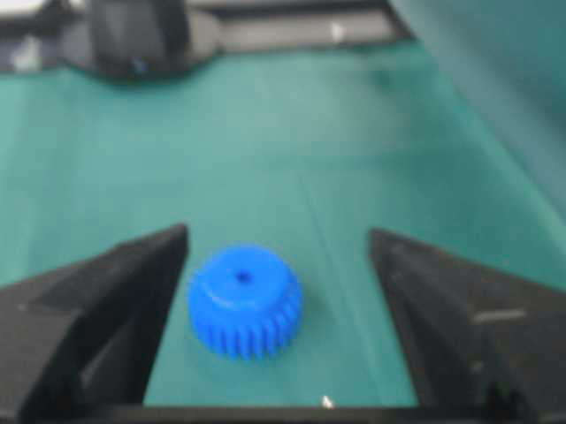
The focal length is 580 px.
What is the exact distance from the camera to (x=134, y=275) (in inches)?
4.50

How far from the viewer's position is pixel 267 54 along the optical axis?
743 mm

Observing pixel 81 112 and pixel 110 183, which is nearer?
pixel 110 183

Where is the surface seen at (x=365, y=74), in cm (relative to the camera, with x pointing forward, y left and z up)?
(70.5, -10.6, 17.9)

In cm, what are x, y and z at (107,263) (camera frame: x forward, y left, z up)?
(11.6, 3.5, -0.9)

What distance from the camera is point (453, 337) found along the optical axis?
0.104 meters

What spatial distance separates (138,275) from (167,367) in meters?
0.291

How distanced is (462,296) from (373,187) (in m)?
0.444

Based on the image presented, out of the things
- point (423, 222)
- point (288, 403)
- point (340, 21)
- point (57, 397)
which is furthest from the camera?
point (340, 21)

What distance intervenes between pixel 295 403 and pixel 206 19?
0.569 metres

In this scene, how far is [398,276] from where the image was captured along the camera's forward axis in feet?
0.441

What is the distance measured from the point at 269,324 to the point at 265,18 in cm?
56.3

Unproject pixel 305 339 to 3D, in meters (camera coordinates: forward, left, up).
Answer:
(0.408, -0.018, -0.085)

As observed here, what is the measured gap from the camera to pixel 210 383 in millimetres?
380

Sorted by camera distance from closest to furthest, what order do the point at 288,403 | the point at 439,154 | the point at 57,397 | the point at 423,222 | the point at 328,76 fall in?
1. the point at 57,397
2. the point at 288,403
3. the point at 423,222
4. the point at 439,154
5. the point at 328,76

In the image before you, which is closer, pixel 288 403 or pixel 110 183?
pixel 288 403

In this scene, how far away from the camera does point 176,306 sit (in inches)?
16.97

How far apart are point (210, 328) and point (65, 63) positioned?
0.460 m

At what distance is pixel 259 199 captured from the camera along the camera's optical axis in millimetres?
528

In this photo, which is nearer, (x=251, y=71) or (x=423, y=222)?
(x=423, y=222)

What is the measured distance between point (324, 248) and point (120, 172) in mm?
217

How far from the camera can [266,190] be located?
0.538 m

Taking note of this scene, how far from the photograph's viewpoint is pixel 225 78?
0.695 meters
